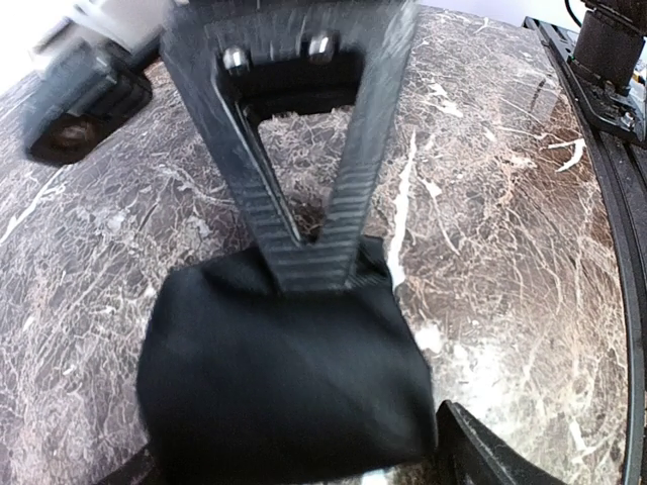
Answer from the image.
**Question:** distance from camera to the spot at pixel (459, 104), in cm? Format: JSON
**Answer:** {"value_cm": 20.2}

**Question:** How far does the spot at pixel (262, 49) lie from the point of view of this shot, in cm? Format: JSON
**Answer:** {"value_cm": 7.5}

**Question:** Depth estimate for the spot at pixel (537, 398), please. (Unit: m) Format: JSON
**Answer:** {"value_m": 0.095}

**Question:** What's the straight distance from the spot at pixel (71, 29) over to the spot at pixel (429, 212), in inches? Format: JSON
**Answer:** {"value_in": 6.4}

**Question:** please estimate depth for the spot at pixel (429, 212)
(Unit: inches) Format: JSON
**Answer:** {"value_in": 5.8}

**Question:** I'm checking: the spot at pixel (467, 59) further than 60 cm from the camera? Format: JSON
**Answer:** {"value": false}

